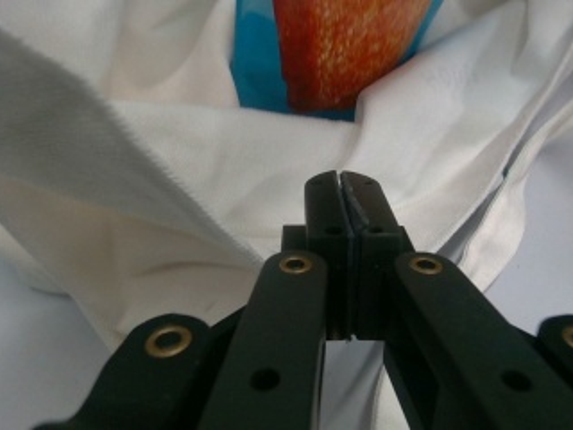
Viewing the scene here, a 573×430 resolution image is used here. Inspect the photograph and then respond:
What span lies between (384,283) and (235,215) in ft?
0.39

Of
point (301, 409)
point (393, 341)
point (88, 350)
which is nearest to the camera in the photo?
point (301, 409)

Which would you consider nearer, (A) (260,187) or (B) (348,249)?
(B) (348,249)

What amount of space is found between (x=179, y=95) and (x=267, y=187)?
7.7cm

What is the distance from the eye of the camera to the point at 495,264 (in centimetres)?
19.0

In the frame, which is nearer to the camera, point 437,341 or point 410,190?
point 437,341

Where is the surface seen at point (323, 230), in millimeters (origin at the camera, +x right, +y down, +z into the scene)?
(8, 3, 87)

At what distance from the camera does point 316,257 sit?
3.08 inches

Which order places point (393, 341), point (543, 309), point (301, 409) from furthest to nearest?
point (543, 309)
point (393, 341)
point (301, 409)

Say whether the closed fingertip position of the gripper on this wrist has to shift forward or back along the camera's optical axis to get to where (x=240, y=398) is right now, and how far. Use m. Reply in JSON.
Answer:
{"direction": "back", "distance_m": 0.055}

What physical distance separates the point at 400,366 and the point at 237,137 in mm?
149

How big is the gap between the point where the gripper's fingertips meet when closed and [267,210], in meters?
0.09

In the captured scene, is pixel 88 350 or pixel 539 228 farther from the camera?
pixel 539 228

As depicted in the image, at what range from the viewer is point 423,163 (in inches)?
8.38

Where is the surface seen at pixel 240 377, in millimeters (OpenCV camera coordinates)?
(-6, 23, 55)

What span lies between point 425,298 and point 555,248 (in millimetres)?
182

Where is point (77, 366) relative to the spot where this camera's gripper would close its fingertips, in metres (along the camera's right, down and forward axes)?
(-0.088, 0.060, 0.040)

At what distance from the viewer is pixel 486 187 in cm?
20.6

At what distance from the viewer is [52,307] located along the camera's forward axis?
0.508ft

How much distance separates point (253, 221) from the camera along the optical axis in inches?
7.54

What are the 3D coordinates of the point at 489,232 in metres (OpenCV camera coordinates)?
(0.107, 0.009, 0.198)

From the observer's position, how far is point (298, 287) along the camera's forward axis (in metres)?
0.07

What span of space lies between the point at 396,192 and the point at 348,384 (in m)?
0.10

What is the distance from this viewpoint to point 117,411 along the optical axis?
0.05 m

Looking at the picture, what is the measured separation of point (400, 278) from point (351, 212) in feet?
0.09

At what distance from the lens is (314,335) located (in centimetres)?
6.1

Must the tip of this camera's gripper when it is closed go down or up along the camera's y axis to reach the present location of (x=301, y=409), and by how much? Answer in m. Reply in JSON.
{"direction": "down", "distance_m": 0.030}
